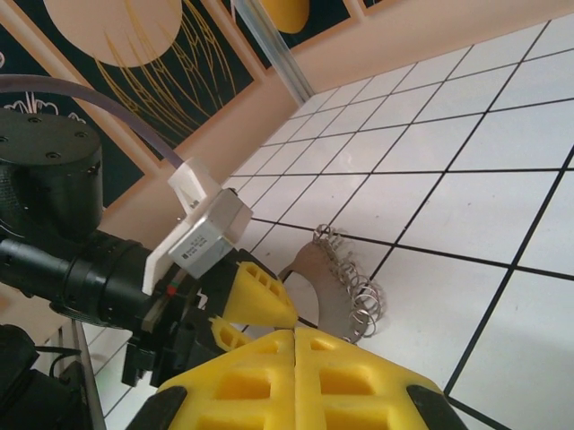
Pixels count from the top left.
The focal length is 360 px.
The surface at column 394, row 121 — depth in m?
0.505
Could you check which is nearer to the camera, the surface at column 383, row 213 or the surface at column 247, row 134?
surface at column 383, row 213
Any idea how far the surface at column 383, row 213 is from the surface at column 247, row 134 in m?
0.575
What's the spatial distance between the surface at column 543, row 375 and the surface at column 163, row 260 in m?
0.217
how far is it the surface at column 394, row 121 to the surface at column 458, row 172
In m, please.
0.190
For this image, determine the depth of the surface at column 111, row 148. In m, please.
0.710
